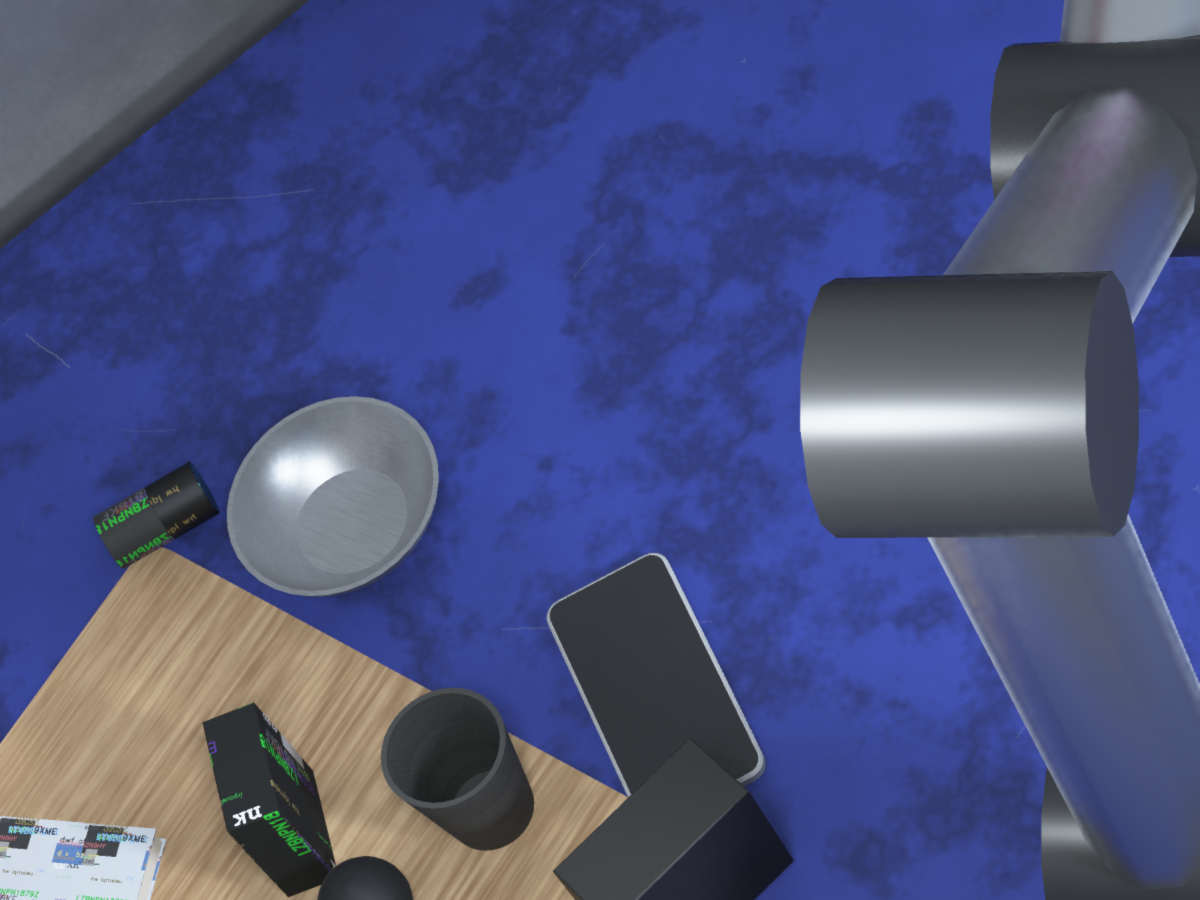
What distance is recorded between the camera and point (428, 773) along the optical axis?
6.580ft

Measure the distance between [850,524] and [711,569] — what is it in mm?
675

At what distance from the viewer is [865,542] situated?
6.680ft

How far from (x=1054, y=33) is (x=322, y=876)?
0.607 meters

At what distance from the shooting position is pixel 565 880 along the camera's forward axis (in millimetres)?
1892

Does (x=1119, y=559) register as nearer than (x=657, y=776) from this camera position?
Yes

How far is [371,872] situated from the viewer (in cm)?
197.5

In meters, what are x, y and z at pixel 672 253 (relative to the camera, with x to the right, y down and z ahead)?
(0.040, -0.108, 2.160)

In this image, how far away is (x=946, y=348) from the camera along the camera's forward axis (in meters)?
1.350

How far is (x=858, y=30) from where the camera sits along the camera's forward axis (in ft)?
7.202

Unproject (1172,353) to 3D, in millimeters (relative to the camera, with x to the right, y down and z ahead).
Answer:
(295, -50, 2036)

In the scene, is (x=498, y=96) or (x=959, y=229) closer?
(x=959, y=229)

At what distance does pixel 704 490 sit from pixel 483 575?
0.415 feet

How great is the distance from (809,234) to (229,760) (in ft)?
1.426

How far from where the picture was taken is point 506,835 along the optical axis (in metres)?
2.001

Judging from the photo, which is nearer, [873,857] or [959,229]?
[873,857]

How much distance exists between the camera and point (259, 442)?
7.017 feet
